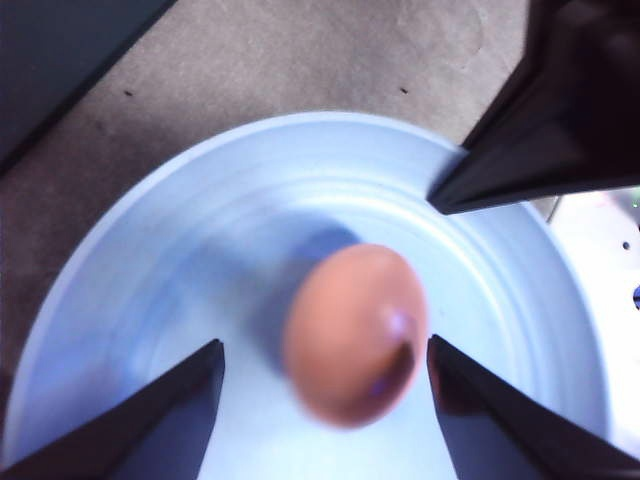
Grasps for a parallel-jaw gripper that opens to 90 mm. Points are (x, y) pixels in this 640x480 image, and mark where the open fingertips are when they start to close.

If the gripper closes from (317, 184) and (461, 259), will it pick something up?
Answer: No

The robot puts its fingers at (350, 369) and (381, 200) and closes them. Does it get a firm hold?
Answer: No

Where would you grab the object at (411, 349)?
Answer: [[264, 275], [423, 369]]

